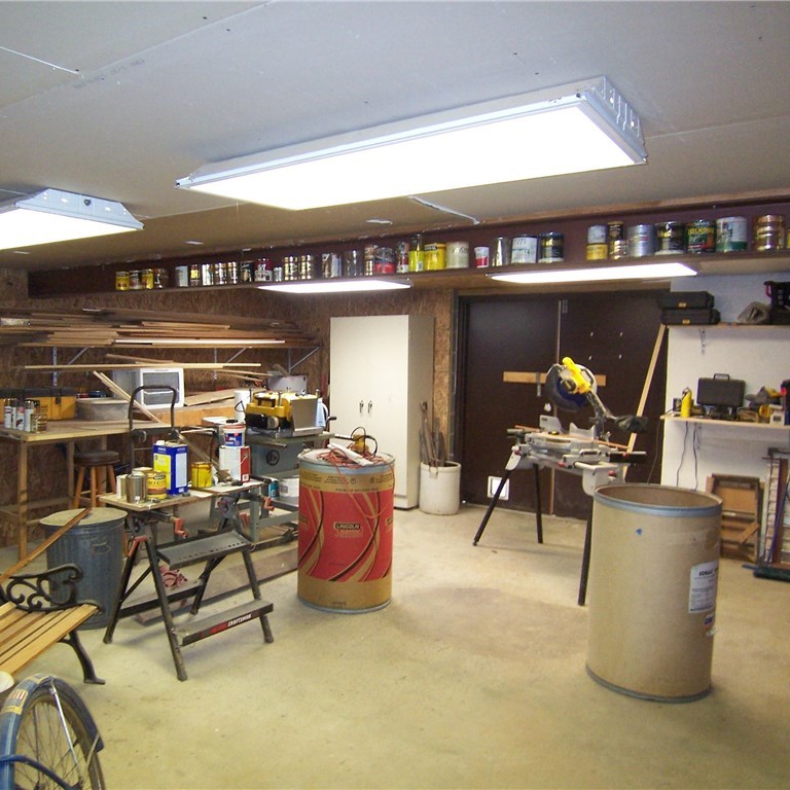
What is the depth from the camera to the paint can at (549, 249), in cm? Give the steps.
Edge pixels: (551, 231), (551, 263)
Physical span across the view ≈ 14.7 cm
Span in pixels = 263 − 231 = 32 px
Focal length ≈ 700 px
Distance = focal length × physical span ÷ span in pixels = 700 × 14.7 ÷ 32 = 321.6 cm
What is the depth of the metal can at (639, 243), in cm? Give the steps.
Edge pixels: (640, 224), (640, 257)
Physical span across the view ≈ 13.6 cm
Span in pixels = 257 − 224 = 33 px
Distance = focal length × physical span ÷ span in pixels = 700 × 13.6 ÷ 33 = 288.5 cm
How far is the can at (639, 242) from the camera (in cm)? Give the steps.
Edge pixels: (641, 224), (641, 257)
Physical span across the view ≈ 13.6 cm
Span in pixels = 257 − 224 = 33 px
Distance = focal length × physical span ÷ span in pixels = 700 × 13.6 ÷ 33 = 288.5 cm
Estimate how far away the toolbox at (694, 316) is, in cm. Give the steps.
Edge pixels: (660, 317), (720, 317)
Physical span across the view ≈ 44.9 cm
Span in pixels = 720 − 660 = 60 px
Distance = focal length × physical span ÷ span in pixels = 700 × 44.9 ÷ 60 = 523.8 cm
